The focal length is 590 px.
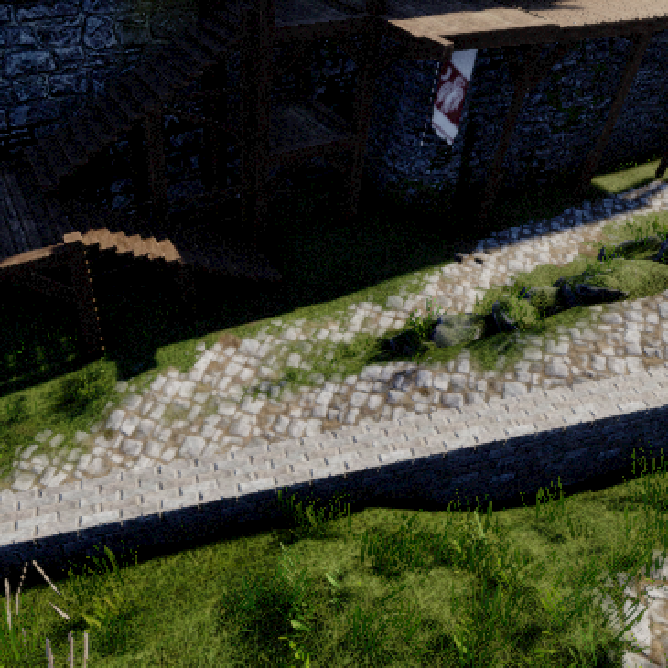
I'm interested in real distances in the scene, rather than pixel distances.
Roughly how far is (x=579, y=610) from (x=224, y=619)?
9.54 ft

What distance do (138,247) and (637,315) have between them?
34.8ft

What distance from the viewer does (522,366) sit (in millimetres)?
12334

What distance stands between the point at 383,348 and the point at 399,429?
696cm

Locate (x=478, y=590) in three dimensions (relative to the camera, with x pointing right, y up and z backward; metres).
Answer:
(1.24, -2.21, -5.74)

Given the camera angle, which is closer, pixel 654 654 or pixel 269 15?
pixel 654 654

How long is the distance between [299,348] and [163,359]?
3.02 meters

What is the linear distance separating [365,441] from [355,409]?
218 inches

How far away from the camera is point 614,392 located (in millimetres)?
7525

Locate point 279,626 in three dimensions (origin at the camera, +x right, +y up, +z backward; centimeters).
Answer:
(-49, -235, -518)

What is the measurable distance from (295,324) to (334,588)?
8964mm

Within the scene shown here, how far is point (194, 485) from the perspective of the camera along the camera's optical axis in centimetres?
597

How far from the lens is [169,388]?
1226 cm

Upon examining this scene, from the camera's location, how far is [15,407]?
1125cm

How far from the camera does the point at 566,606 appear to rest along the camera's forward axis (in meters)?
5.69

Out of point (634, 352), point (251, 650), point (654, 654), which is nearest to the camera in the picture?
point (251, 650)

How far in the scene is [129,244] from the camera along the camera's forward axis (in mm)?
11752

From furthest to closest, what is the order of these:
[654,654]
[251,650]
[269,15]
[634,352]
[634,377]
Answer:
1. [634,352]
2. [269,15]
3. [634,377]
4. [654,654]
5. [251,650]

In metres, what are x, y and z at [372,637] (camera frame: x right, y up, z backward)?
(0.27, -2.42, -5.23)

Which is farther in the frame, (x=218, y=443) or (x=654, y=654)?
(x=218, y=443)

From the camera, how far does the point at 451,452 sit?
6.68 m

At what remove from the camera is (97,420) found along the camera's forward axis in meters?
11.6

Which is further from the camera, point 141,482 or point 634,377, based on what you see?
point 634,377
